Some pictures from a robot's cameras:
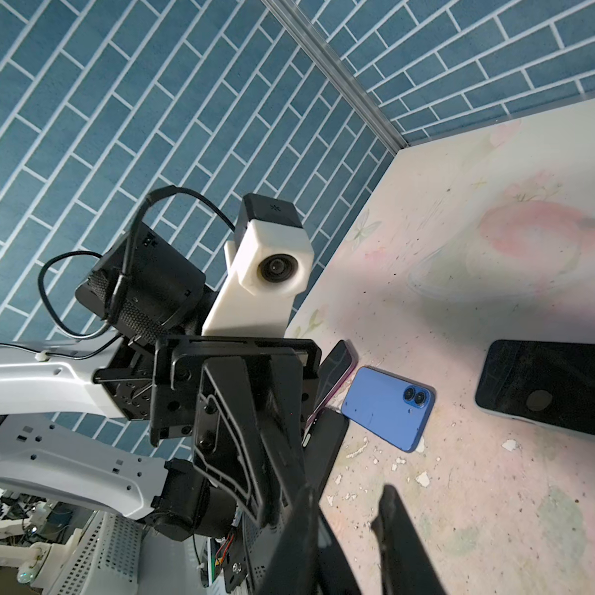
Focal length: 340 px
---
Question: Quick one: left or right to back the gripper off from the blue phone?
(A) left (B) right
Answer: (A) left

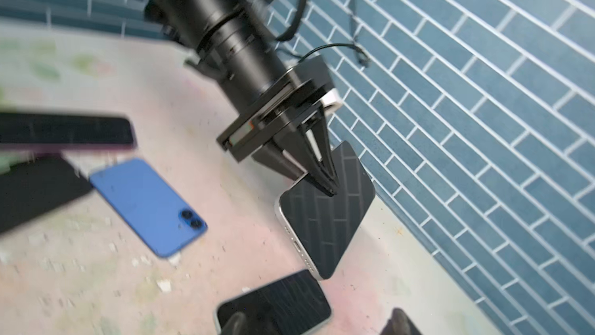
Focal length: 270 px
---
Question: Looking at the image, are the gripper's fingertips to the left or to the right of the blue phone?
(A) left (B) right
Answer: (B) right

